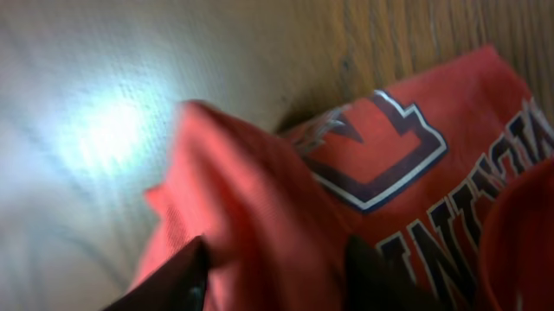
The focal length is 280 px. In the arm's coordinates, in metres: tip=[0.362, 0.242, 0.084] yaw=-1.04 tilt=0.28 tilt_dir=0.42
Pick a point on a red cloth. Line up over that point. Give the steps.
Red cloth: at (414, 155)
Spot straight below the gripper: (273, 257)
Error right in the image ~ 0.063 m
Error up in the image ~ 0.030 m
Image right, in the arm's axes = (cos(yaw), sin(yaw)) = (cos(-1.04), sin(-1.04)) = (0.506, -0.862)
Image up, in the arm's axes = (-sin(yaw), cos(yaw)) = (0.862, 0.506)
Move = error right * image right + error up * image up = 0.063 * (0.506, -0.862) + 0.030 * (0.862, 0.506) = (0.058, -0.039) m
New position = tip + move = (0.362, 0.242) + (0.058, -0.039) = (0.420, 0.203) m
Distance to move = sqrt(0.058**2 + (-0.039)**2) = 0.070 m
Already lined up (within 0.02 m)? 0.070 >= 0.02, so no
